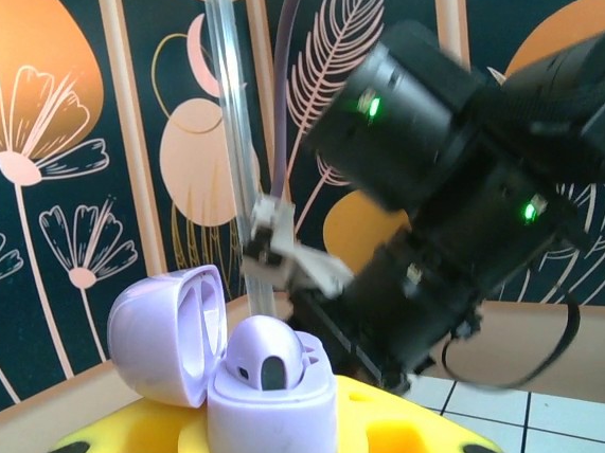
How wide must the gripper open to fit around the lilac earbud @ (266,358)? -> approximately 1.3 centimetres
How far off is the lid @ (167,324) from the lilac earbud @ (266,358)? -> approximately 1.7 centimetres
